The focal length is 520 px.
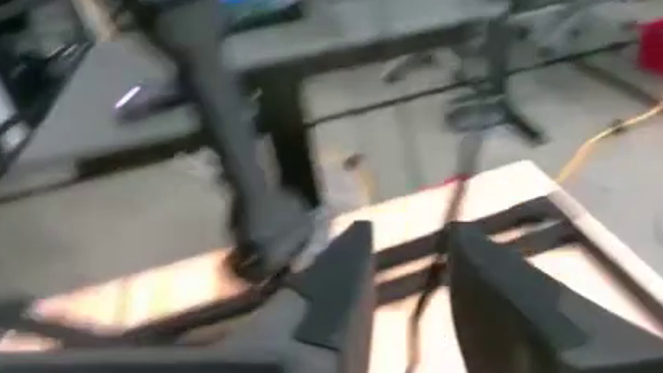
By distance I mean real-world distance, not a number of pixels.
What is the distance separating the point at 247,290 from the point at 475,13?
0.53 metres

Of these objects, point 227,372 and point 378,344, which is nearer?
point 227,372

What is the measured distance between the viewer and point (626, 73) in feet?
8.48

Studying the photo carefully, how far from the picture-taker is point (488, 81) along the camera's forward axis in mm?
2634

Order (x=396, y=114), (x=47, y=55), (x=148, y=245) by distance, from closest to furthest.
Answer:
(x=148, y=245) → (x=396, y=114) → (x=47, y=55)

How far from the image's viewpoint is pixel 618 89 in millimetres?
2462

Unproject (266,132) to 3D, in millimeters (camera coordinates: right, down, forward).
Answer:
(-104, -89, 852)

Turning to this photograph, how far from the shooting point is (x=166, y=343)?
616 millimetres

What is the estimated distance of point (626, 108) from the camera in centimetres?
230.9

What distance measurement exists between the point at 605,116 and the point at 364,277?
2.55 metres

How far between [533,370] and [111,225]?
239.2 centimetres

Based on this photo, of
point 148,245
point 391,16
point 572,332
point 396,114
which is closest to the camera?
point 572,332

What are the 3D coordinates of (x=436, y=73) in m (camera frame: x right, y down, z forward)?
(0.612, -0.657, 2.946)

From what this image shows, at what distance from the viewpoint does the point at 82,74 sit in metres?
1.07

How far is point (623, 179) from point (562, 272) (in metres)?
1.55

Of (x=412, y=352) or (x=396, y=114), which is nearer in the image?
(x=412, y=352)

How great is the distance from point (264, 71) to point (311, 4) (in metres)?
0.23

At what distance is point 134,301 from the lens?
705 millimetres

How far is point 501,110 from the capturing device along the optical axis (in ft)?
7.91

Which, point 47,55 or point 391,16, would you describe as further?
point 47,55

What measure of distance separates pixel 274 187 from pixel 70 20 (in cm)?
293.2

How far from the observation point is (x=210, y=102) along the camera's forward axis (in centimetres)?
47.5

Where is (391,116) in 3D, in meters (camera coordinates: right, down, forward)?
(0.312, -0.360, 2.634)
